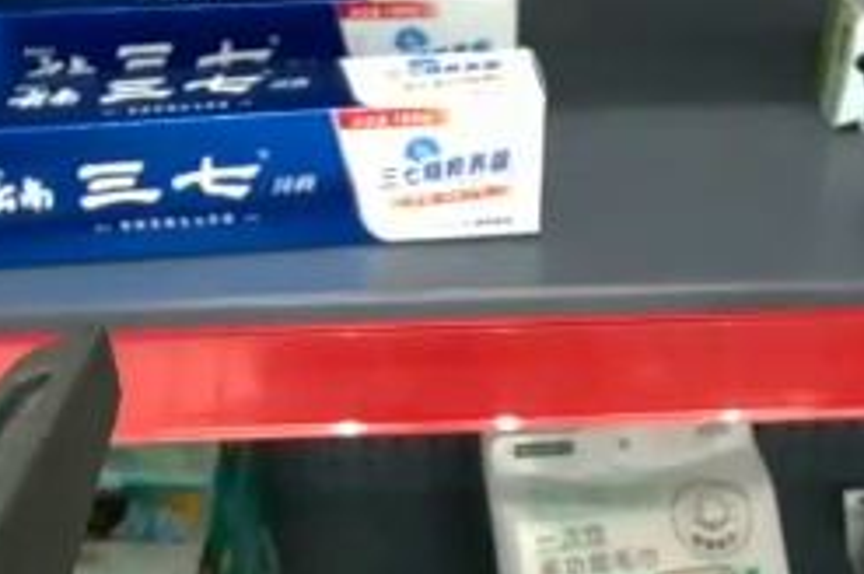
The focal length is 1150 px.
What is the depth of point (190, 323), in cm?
39.0
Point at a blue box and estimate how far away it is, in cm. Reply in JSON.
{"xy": [281, 155], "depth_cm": 39.4}
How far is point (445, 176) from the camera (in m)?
0.41
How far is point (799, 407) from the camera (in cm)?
40.9
